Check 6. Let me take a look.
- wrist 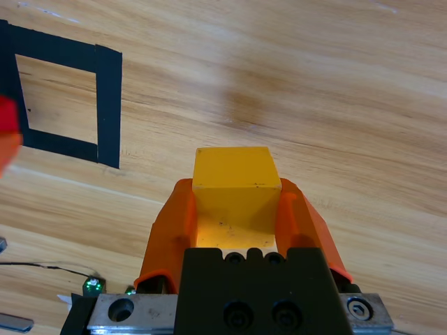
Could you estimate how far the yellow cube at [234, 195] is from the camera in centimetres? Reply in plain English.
12.8 cm or so.
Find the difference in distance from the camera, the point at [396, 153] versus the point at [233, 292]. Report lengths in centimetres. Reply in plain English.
14.3 cm behind.
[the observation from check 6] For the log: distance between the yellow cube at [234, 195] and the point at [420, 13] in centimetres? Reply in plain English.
Best guess: 15.9 cm.
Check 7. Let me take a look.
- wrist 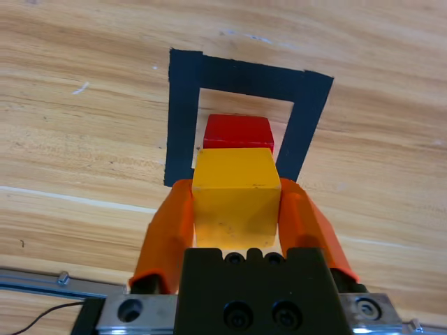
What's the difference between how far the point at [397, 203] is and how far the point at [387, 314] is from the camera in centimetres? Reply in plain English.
My estimate is 14.5 cm.
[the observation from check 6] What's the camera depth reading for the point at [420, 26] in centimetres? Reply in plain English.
The point at [420, 26] sits about 16.6 cm away.
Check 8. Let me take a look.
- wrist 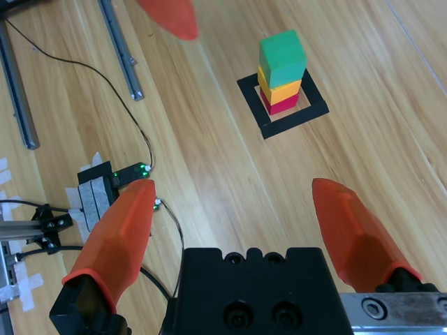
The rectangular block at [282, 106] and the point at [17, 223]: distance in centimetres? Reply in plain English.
Looks like 38.3 cm.
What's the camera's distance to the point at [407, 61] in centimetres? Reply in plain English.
About 39.2 cm.
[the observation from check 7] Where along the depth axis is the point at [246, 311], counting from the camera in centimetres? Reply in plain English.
Somewhere near 6.7 cm.
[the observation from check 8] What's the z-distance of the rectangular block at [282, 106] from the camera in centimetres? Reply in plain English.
38.1 cm, roughly.
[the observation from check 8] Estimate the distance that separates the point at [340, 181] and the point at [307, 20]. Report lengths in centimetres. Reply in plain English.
Approximately 25.5 cm.
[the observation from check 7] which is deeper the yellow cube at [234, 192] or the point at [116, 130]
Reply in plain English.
It's the point at [116, 130].
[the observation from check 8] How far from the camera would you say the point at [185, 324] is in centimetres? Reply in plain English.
It's about 6.4 cm away.
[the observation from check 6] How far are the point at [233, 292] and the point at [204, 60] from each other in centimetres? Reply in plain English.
About 16.4 cm.
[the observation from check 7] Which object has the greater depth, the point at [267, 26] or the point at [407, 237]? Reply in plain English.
The point at [407, 237] sits farther back.
